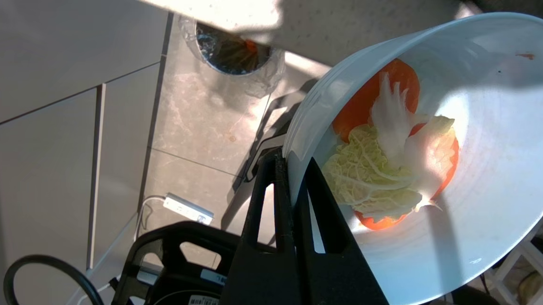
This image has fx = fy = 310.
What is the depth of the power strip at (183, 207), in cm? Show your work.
Real size ≈ 20.9 cm
Edges: (165, 198), (211, 220)
Size in pixels = √((211 − 165)² + (220 − 198)²) = 51 px
Depth = focal length × real size ÷ size in pixels = 310 × 20.9 ÷ 51 = 127.0 cm
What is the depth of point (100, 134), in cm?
70.4
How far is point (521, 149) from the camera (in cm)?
19.0
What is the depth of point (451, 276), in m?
0.207
